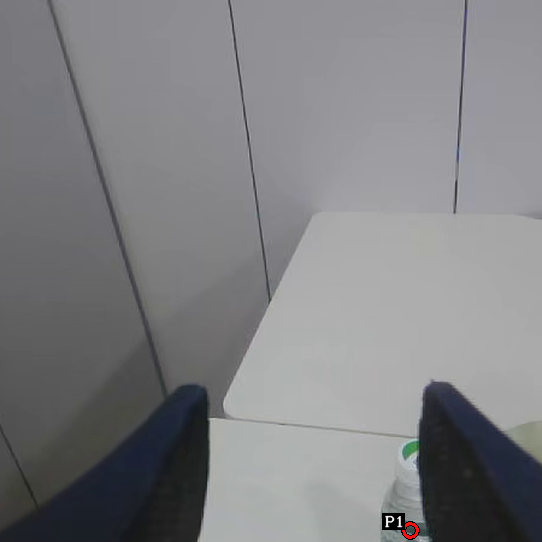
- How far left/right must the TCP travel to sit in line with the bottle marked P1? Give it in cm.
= right by 7.1
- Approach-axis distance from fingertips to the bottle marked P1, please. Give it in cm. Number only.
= 22.3
